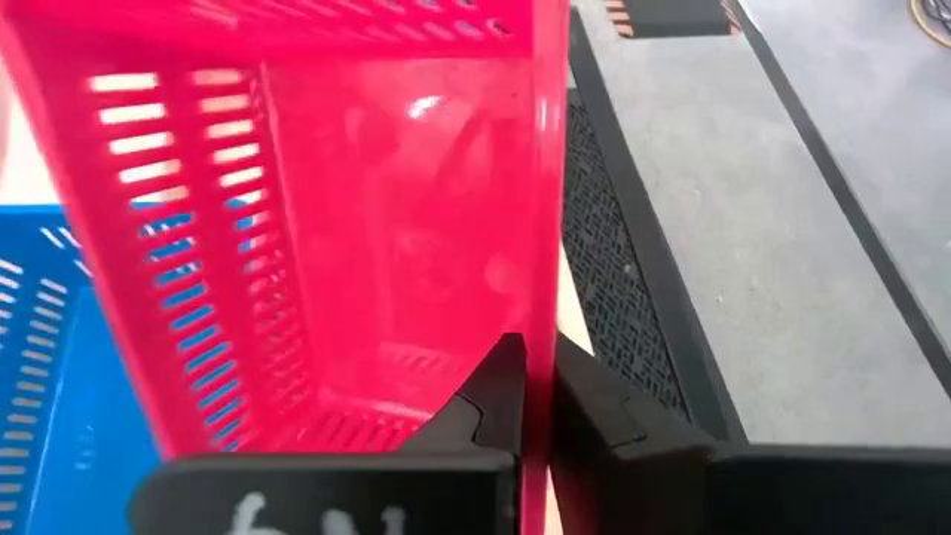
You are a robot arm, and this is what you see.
1. If the blue basket at (78,451) were pushed to the right in the image, would it end up nearer the photo's centre?
yes
2. To slide the red basket at (302,146) away from the centre of the photo, which side of it should you push on, left or right?
right
3. With the camera held level facing south, which way from centre lies the blue basket at (78,451), west or east?
east
